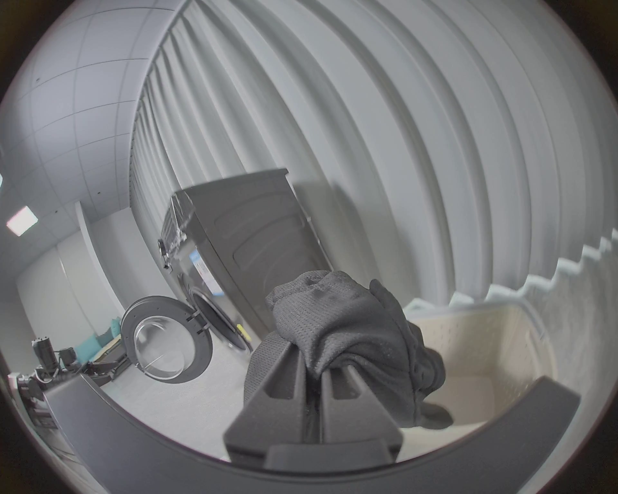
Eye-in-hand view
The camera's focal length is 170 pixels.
Depth-wise, of the surface at (232, 231) and the surface at (448, 240), the nearer is the surface at (232, 231).
The depth of the surface at (221, 126) exceeds that of the surface at (445, 282) by 0.207m.
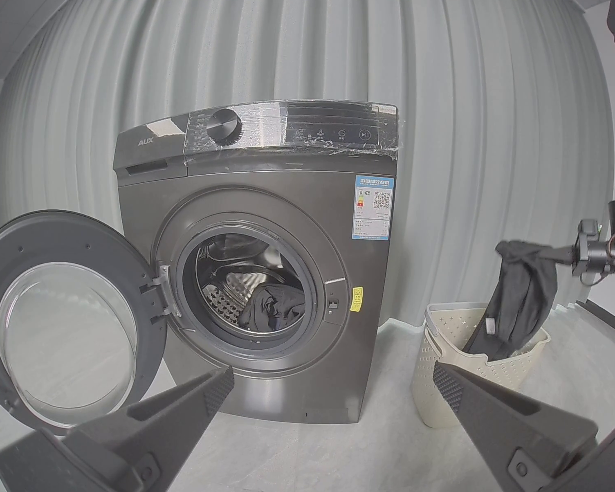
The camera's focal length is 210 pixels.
Depth-wise, of the surface at (409, 169) and the garment at (521, 296), the nearer is the garment at (521, 296).
The depth of the surface at (254, 360) exceeds that of the surface at (234, 187) by 0.105m.
